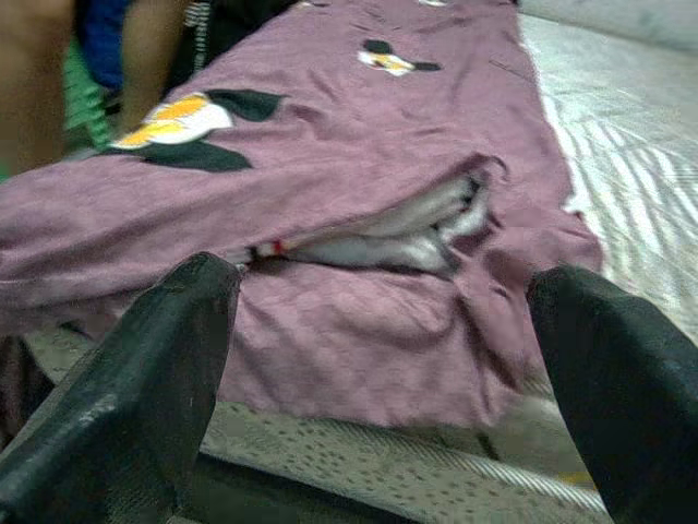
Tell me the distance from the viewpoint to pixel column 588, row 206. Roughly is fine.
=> It's 527 millimetres away.
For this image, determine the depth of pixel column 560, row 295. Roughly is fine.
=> About 89 millimetres.
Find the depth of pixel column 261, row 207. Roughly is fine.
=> Pixel column 261, row 207 sits about 313 millimetres away.
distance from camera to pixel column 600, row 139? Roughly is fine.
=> It's roughly 691 millimetres from the lens.
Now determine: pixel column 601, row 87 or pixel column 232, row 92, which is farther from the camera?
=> Pixel column 601, row 87 is the farther one.
